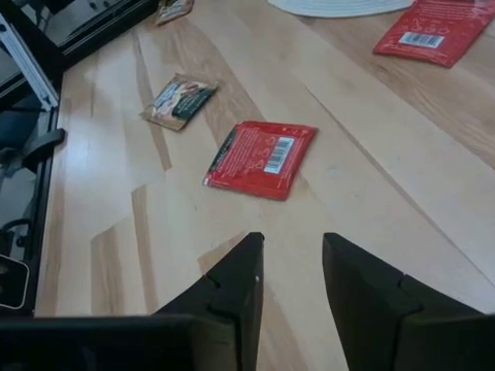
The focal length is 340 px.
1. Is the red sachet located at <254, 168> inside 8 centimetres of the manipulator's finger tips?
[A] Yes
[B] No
B
